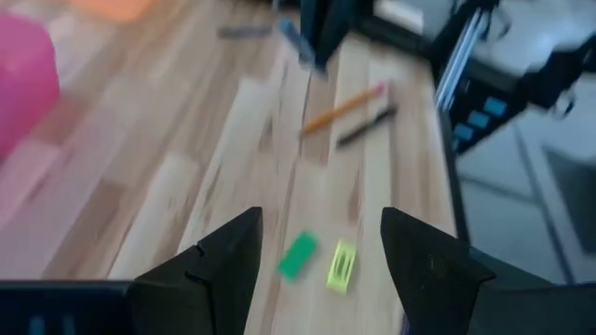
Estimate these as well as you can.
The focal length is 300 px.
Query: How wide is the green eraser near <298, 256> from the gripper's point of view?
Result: 23 mm
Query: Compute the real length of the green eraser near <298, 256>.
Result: 52 mm
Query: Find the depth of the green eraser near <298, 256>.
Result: 302 mm
